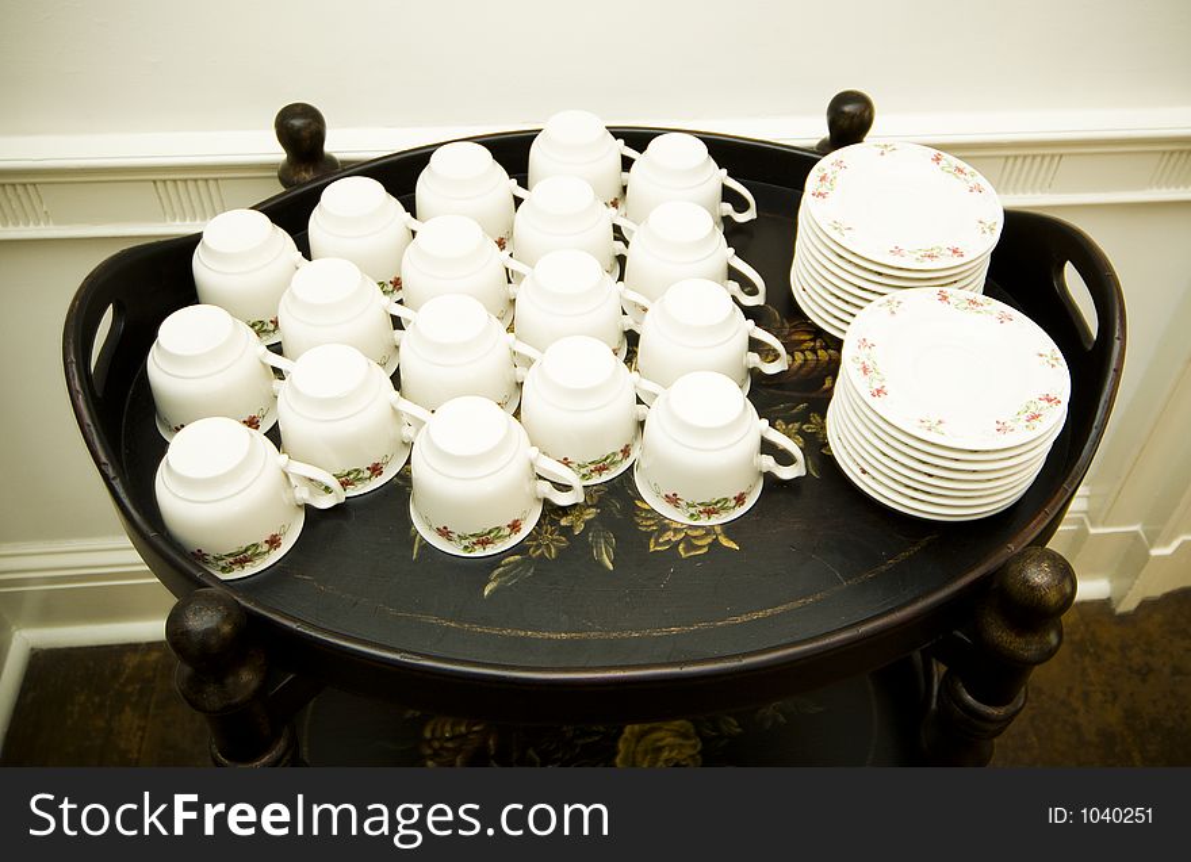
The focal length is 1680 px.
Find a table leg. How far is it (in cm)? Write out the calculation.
Pixel: (999, 656)
Opposite edges: (945, 762), (1056, 554)
Size in pixels = sqrt((1056 - 945)**2 + (762 - 554)**2) = 236 px
Physical size ~ 13.6 cm
Distance = focal length * physical size / size in pixels = 1680 * 13.6 / 236 = 96.8 cm
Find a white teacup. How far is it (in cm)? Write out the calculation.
Pixel: (236, 495)
Opposite edges: (157, 472), (343, 501)
Size in pixels = sqrt((343 - 157)**2 + (501 - 472)**2) = 188 px
Physical size ~ 10.8 cm
Distance = focal length * physical size / size in pixels = 1680 * 10.8 / 188 = 96.5 cm
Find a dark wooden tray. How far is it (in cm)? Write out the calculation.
Pixel: (608, 551)
Opposite edges: (129, 527), (1071, 494)
Size in pixels = sqrt((1071 - 129)**2 + (527 - 494)**2) = 943 px
Physical size ~ 55.6 cm
Distance = focal length * physical size / size in pixels = 1680 * 55.6 / 943 = 99.1 cm
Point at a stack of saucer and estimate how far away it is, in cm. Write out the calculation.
Pixel: (946, 402)
Opposite edges: (827, 432), (1068, 372)
Size in pixels = sqrt((1068 - 827)**2 + (432 - 372)**2) = 248 px
Physical size ~ 14.9 cm
Distance = focal length * physical size / size in pixels = 1680 * 14.9 / 248 = 100.9 cm
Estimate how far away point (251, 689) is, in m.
0.94
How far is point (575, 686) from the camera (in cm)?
91.9
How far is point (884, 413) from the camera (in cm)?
97.6
